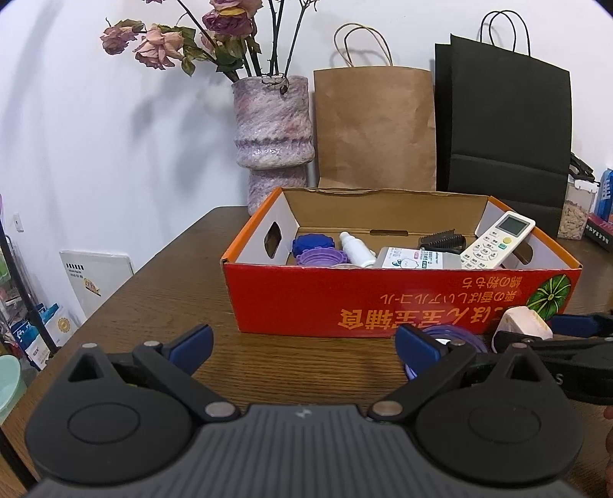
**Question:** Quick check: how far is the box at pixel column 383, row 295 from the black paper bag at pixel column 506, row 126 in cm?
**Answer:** 37 cm

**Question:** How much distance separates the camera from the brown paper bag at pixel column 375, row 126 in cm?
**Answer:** 42 cm

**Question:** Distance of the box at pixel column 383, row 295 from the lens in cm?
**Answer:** 20 cm

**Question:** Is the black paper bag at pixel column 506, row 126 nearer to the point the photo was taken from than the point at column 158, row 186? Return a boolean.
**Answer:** True

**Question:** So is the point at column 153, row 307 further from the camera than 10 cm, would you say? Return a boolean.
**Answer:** True

